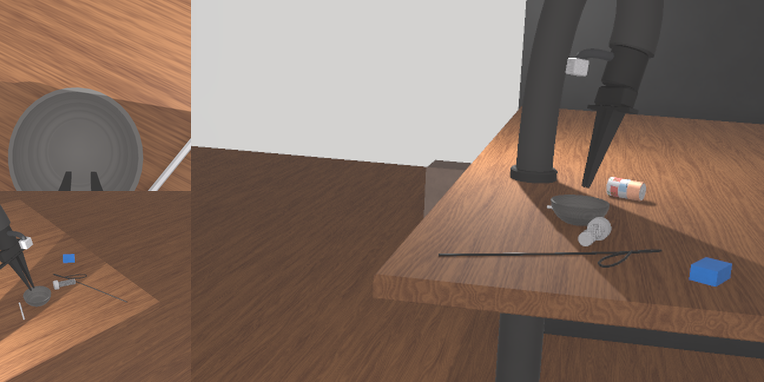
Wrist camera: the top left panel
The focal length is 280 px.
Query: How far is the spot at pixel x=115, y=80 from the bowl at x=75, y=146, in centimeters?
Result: about 5.9 centimeters
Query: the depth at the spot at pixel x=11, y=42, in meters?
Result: about 0.228 meters
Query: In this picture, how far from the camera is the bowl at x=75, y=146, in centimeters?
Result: about 21.0 centimeters
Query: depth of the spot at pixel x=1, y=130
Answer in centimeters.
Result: about 21.9 centimeters
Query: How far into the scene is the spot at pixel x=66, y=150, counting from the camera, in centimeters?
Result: about 21.0 centimeters
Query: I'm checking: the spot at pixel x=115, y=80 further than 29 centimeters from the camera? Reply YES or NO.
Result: NO
